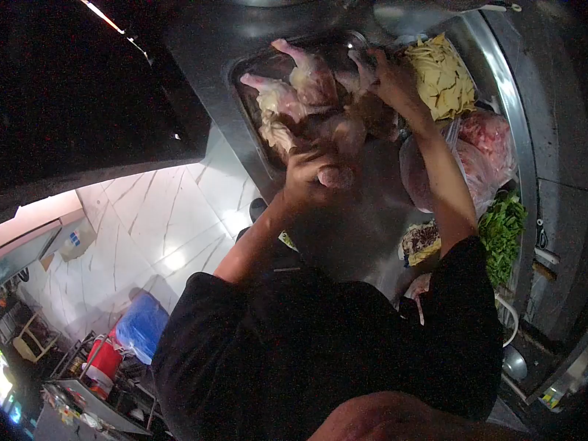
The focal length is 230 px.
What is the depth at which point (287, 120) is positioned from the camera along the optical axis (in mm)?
391

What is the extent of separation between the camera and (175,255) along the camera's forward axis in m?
1.32

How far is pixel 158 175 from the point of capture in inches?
44.98

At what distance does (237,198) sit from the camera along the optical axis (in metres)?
1.26

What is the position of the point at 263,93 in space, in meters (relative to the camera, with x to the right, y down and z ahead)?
(-0.056, -0.240, 0.377)

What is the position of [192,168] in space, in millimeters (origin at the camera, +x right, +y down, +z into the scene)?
(-573, -296, 1167)

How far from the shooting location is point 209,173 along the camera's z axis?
1.19 meters

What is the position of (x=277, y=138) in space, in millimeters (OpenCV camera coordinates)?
(-26, -131, 346)

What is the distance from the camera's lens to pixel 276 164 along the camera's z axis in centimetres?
40.5

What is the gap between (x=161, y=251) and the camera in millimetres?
1299

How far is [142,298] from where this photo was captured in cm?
129.2

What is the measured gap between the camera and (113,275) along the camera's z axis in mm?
1353
